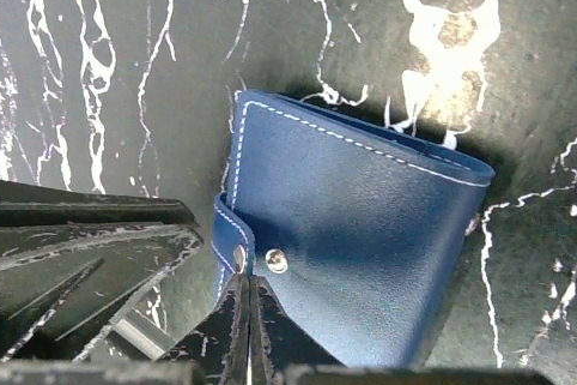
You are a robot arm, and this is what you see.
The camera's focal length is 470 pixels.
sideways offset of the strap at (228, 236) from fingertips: 0.3in left
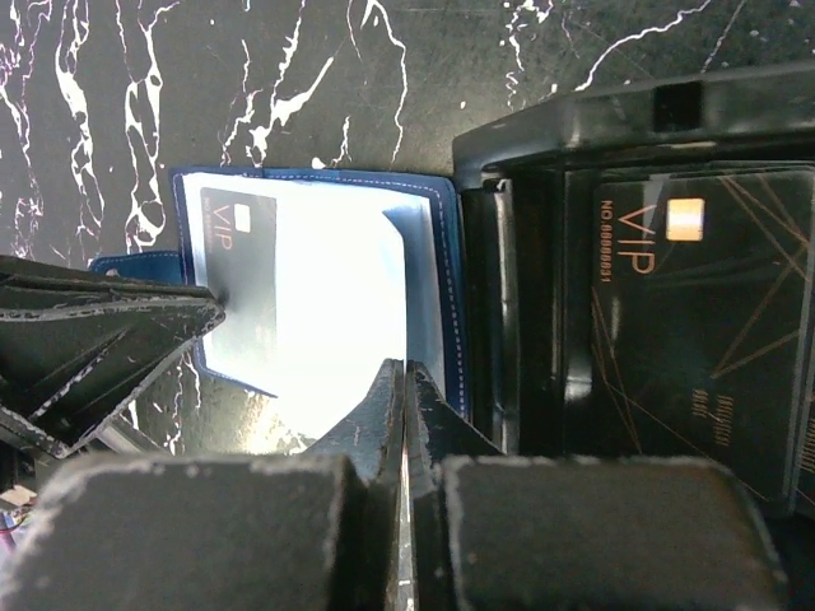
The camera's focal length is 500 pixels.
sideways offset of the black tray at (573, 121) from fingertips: 1.1in right
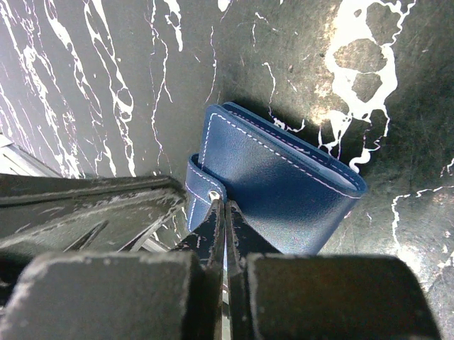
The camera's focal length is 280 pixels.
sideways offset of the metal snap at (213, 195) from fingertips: 0.3in left
